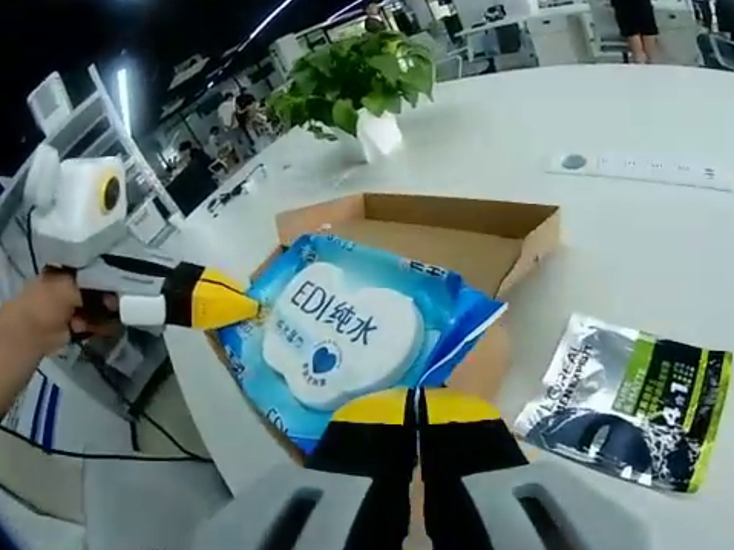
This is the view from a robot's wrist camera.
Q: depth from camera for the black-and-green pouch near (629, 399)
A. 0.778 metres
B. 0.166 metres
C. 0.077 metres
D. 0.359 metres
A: B
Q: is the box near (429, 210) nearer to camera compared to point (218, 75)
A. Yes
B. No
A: A
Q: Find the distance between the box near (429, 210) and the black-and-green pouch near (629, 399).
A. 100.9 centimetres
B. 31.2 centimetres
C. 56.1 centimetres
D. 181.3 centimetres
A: B
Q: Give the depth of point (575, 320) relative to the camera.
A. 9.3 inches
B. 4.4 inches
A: A
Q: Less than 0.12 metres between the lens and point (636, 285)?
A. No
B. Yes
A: A
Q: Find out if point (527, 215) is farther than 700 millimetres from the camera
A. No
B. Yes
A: A
